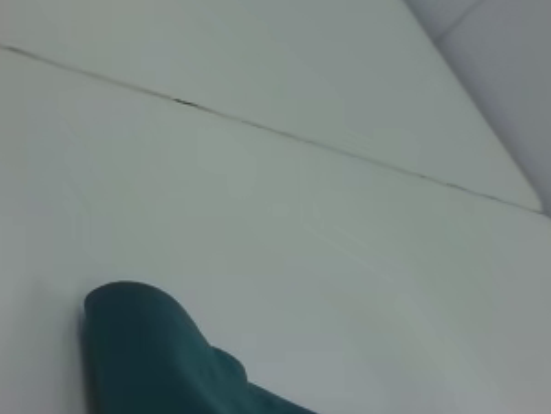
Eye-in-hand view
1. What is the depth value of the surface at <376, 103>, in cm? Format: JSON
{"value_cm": 76.9}
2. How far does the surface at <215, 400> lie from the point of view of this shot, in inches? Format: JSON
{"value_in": 12.8}
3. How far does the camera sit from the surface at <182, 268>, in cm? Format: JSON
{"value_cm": 43.6}
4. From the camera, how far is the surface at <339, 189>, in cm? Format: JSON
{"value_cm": 61.7}
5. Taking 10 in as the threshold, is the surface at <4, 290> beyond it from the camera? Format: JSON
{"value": true}
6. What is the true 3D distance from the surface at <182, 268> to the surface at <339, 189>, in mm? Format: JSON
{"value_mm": 198}
